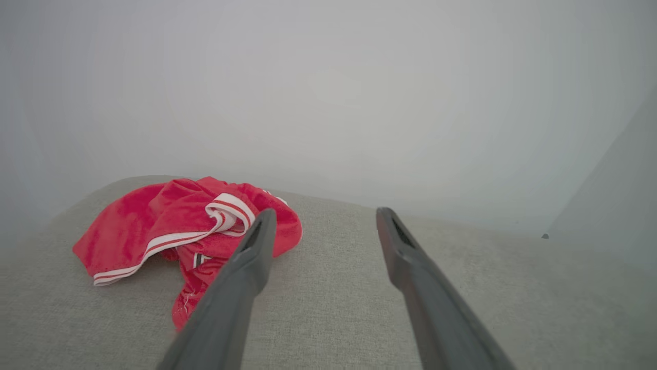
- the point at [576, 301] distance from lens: 33.4 centimetres
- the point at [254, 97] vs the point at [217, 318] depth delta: 46.3 centimetres
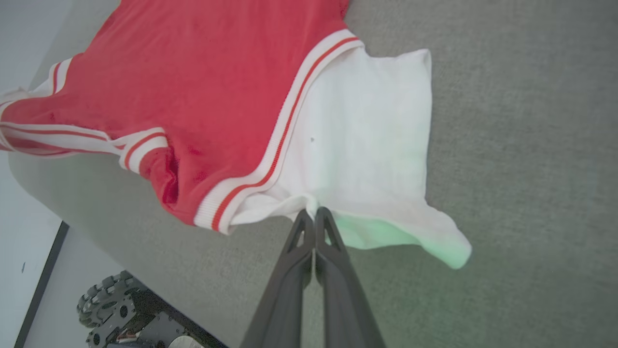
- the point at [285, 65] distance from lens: 19.2 centimetres
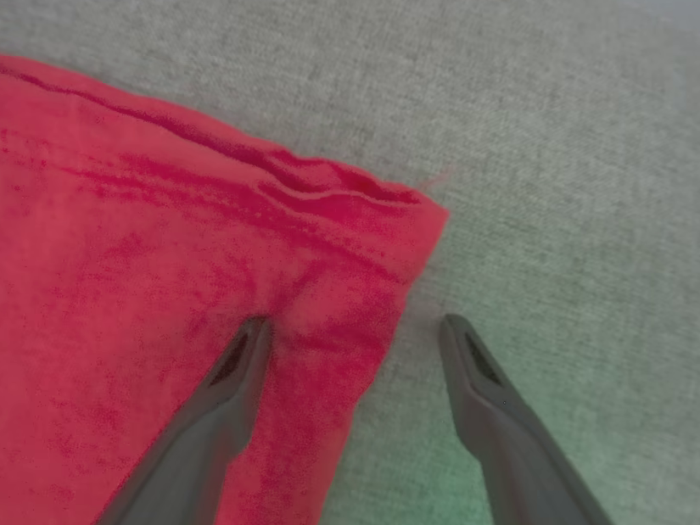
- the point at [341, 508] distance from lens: 12.1 centimetres
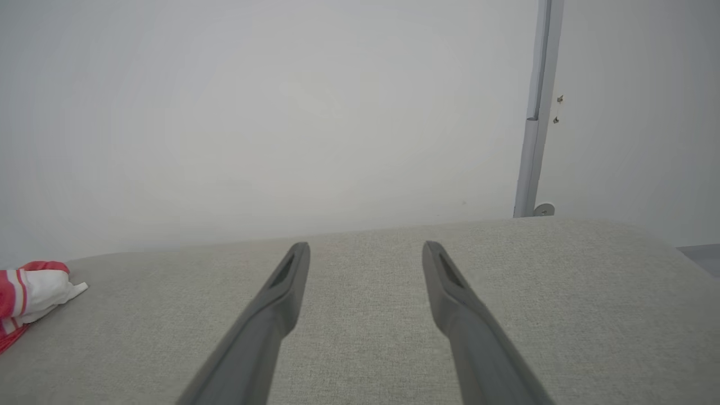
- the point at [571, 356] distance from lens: 21.6 centimetres
